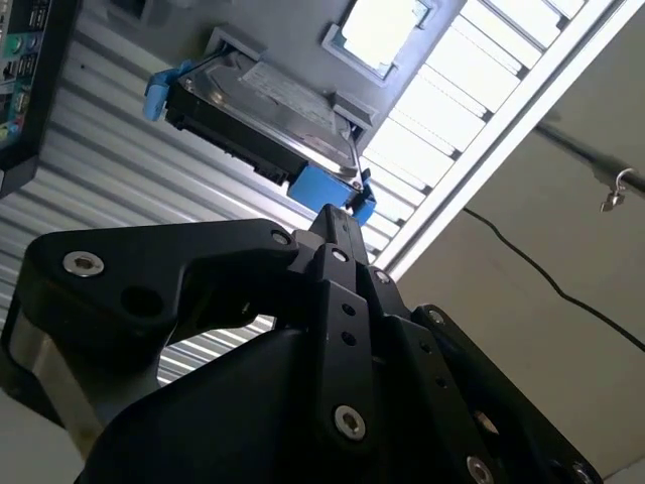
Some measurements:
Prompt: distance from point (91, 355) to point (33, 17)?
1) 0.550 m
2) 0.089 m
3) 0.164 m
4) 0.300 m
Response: 4

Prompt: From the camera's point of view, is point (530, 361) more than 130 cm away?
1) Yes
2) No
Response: 1

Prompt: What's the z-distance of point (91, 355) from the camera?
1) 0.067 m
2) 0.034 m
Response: 1

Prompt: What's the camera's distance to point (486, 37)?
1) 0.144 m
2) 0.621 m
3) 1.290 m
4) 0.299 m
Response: 4

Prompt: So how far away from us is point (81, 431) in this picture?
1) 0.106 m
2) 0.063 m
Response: 2

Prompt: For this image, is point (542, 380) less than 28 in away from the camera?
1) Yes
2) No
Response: 2

